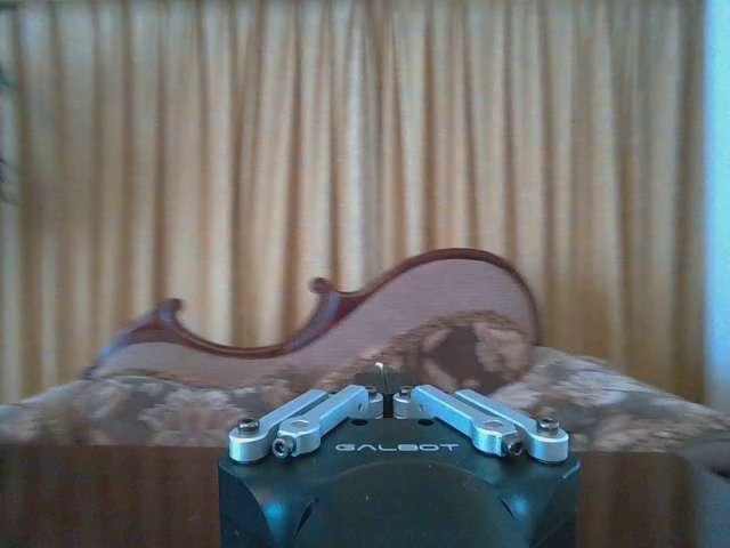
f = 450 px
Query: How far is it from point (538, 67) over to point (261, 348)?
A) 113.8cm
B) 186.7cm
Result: B) 186.7cm
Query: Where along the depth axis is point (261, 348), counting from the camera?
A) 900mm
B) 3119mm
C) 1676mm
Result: C) 1676mm
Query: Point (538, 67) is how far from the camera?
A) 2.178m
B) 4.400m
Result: A) 2.178m
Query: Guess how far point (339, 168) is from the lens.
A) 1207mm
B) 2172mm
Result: B) 2172mm
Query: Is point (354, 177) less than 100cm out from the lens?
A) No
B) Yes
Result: A) No
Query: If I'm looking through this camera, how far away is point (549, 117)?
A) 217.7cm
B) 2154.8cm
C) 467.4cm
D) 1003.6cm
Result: A) 217.7cm
